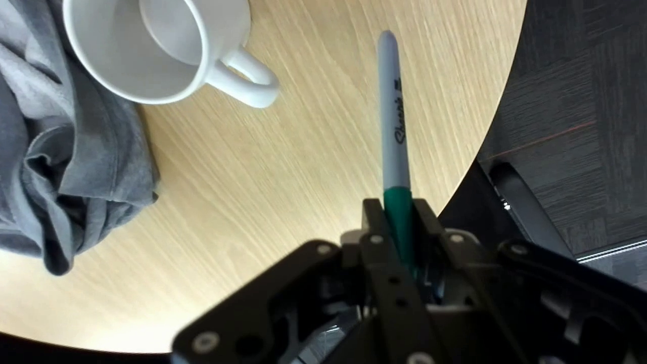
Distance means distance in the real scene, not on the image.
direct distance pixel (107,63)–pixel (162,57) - 7.1 centimeters
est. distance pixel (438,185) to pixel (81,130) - 33.9 centimeters
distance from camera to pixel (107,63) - 25.1 centimeters
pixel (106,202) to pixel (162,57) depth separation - 6.3 centimeters
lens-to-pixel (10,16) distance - 31.0 centimeters
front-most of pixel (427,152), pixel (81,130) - Pixel (81,130)
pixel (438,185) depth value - 40.1 centimeters
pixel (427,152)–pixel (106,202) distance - 33.3 centimeters
